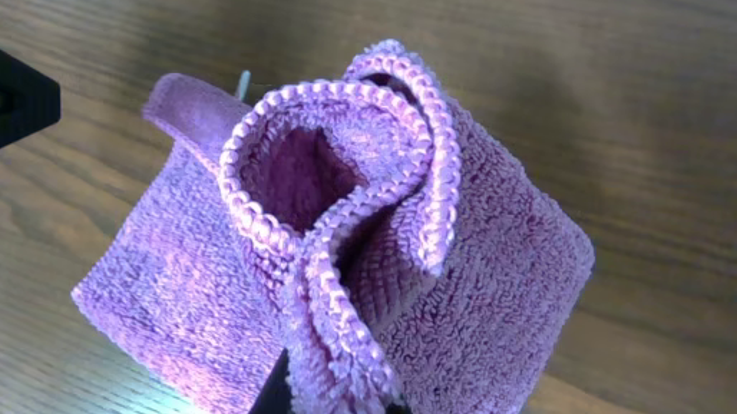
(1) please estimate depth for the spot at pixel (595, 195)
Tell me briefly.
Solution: Somewhere near 20.4 centimetres.
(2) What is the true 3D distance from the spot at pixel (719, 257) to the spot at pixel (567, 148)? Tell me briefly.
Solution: About 7.1 centimetres.
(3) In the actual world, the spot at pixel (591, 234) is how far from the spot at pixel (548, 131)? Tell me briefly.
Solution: Looks like 4.8 centimetres.
